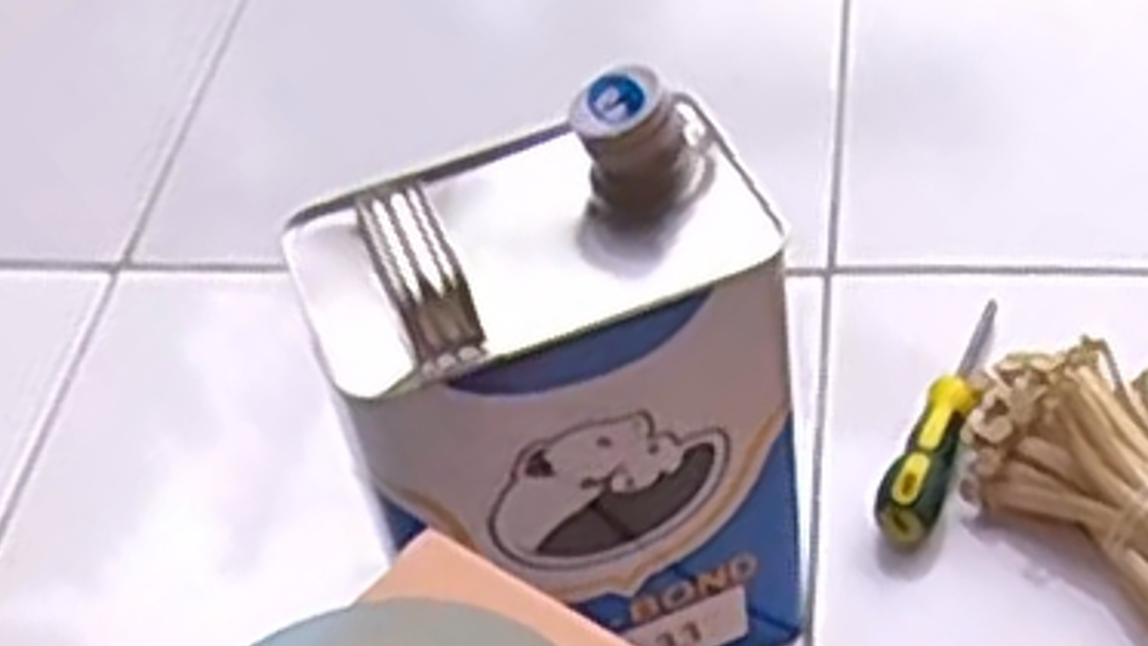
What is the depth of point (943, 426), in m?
0.86
